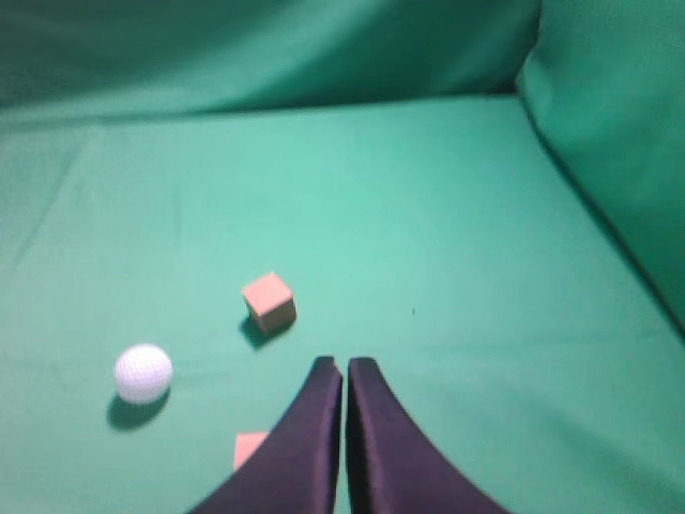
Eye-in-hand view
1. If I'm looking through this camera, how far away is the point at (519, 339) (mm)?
396 mm
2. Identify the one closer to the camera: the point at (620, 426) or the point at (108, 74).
the point at (620, 426)
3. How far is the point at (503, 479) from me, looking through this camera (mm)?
328 mm
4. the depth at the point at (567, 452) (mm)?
336 mm
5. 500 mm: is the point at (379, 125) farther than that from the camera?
yes
